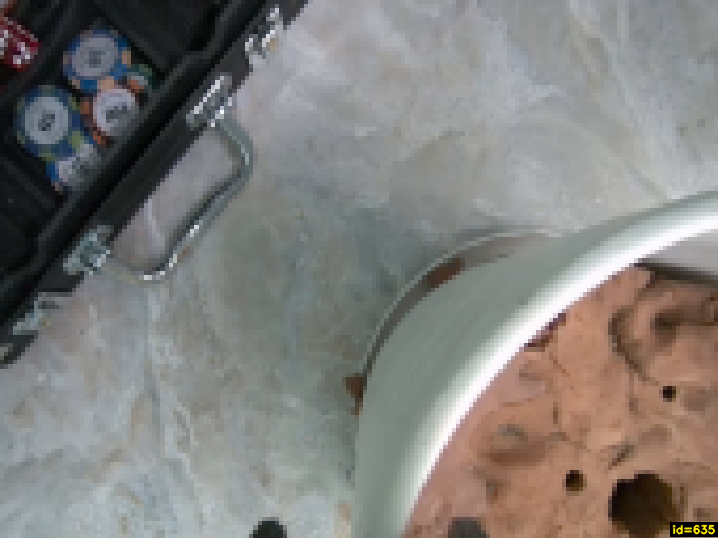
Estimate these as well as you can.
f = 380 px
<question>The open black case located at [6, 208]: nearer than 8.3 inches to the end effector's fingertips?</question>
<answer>no</answer>
